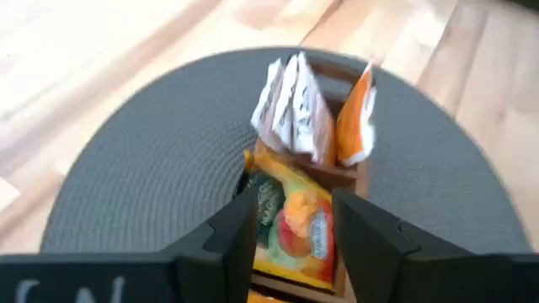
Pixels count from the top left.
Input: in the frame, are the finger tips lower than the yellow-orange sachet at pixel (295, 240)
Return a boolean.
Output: False.
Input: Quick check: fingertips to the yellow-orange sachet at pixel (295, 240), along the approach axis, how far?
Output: Estimated 35mm.
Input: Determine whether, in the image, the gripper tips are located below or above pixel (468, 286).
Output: In the image, the gripper tips are above pixel (468, 286).
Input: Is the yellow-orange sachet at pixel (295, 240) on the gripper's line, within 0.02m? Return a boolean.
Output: False
